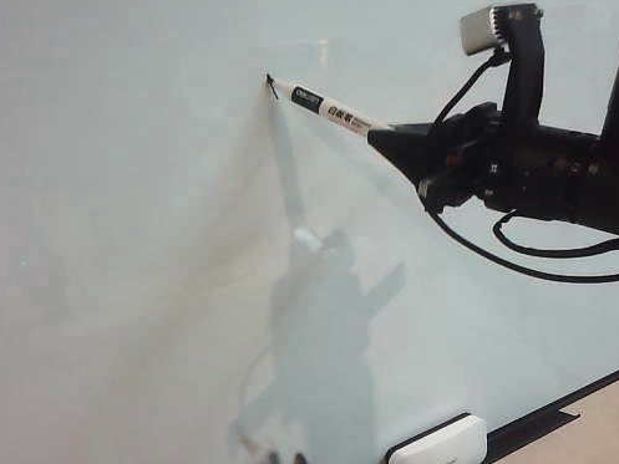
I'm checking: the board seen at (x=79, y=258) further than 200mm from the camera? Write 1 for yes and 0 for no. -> 1
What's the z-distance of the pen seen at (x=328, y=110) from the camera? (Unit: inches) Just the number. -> 18.3
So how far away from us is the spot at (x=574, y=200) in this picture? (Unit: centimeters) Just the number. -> 33.3
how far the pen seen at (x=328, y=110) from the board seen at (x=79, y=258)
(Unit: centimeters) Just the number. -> 22.8
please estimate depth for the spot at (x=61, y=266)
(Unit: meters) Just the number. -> 0.444
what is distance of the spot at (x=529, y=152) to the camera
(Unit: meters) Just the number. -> 0.344
